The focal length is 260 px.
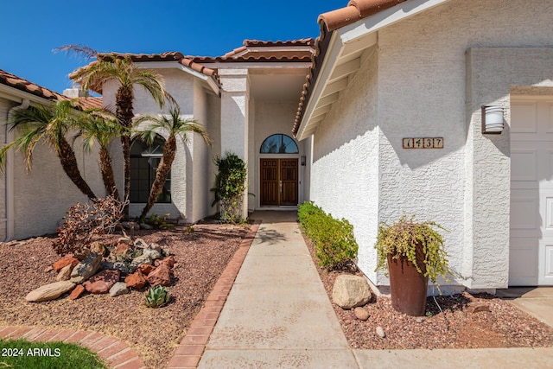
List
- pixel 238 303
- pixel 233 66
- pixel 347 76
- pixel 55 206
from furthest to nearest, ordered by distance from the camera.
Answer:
pixel 233 66 > pixel 55 206 > pixel 347 76 > pixel 238 303

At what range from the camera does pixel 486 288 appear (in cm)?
355

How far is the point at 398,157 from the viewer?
362 centimetres

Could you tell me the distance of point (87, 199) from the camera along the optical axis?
8352mm

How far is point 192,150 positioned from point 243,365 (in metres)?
7.76

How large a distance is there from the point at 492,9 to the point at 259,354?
5.32 m

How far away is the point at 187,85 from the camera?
9031 mm

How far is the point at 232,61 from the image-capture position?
9945 millimetres

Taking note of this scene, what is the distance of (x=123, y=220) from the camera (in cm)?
788

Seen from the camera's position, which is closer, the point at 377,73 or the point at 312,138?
the point at 377,73

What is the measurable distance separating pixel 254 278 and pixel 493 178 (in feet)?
12.9

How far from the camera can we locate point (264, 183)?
14.1 metres

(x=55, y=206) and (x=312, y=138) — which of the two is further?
(x=312, y=138)

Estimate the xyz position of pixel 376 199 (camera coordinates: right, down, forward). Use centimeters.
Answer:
(142, 21, 368)

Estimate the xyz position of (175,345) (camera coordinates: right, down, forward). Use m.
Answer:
(-1.10, 1.76, 2.83)

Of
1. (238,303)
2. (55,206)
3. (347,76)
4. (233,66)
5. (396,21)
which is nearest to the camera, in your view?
(396,21)

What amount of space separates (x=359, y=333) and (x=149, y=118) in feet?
22.6

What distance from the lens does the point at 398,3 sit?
3.02 metres

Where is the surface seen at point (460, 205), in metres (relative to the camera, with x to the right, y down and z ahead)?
(2.58, 0.29, 3.61)

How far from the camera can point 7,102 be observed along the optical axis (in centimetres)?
609

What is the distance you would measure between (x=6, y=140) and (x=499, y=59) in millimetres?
9707

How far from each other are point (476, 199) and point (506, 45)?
2.18 meters

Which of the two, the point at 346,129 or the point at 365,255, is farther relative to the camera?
the point at 346,129
